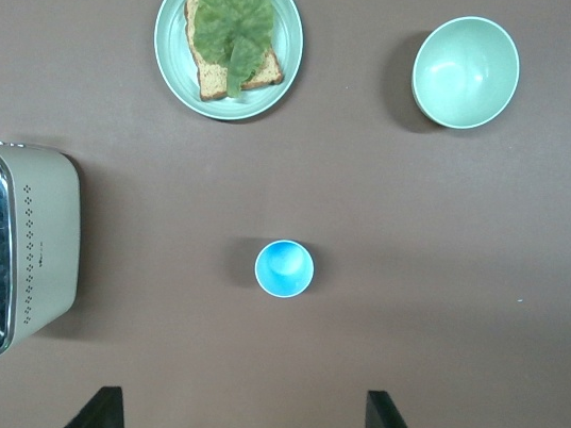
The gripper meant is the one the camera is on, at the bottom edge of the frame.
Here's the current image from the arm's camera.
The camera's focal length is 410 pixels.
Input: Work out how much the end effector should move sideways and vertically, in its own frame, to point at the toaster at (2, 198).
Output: left: 28.0 cm / up: 10.0 cm
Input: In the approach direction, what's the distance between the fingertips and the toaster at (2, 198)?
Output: 28.6 cm
